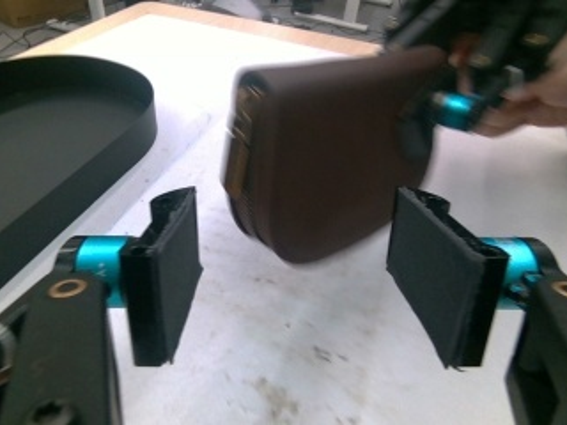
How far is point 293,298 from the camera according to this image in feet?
0.67

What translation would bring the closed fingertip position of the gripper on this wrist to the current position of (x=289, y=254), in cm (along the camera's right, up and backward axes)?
(0.0, -1.0, -4.6)

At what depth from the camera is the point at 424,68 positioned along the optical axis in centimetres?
17.0

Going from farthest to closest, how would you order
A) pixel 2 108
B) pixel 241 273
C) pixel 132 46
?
pixel 132 46, pixel 2 108, pixel 241 273

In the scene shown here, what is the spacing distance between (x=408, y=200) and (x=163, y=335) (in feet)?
0.22

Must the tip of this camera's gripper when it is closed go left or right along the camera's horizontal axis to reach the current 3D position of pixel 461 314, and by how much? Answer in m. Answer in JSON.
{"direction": "right", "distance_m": 0.032}

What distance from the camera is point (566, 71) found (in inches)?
8.69

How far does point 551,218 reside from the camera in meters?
0.28

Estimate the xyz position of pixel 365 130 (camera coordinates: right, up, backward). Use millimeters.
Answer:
(34, 34, -160)

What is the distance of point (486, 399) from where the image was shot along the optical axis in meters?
0.18

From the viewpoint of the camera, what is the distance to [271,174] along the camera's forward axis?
5.43 inches

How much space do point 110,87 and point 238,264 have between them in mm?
217

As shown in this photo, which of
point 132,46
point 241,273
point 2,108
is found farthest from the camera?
point 132,46

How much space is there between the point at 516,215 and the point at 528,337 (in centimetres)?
23.6

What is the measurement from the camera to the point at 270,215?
5.70 inches

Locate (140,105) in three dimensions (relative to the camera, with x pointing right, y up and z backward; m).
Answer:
(-0.120, 0.090, -0.315)

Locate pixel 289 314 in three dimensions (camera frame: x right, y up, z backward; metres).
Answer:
(0.003, -0.052, -0.196)

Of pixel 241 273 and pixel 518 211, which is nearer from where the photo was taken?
pixel 241 273

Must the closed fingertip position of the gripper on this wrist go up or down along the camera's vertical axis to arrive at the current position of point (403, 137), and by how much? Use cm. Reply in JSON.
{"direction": "up", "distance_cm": 4.1}

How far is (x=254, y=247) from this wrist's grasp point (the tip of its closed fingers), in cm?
11.5

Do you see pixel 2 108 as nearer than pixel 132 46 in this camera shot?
Yes

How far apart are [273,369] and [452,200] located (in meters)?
0.18

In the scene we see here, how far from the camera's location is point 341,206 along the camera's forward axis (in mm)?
169

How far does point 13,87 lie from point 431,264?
0.36 metres

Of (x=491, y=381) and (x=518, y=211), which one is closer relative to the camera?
(x=491, y=381)

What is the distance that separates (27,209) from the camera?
186 millimetres

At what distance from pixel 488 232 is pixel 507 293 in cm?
20.0
